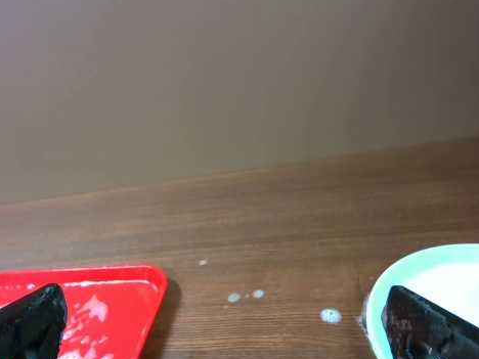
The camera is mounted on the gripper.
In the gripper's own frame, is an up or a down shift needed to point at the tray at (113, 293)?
down

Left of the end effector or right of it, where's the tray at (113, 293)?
left

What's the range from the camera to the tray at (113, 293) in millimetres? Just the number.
385

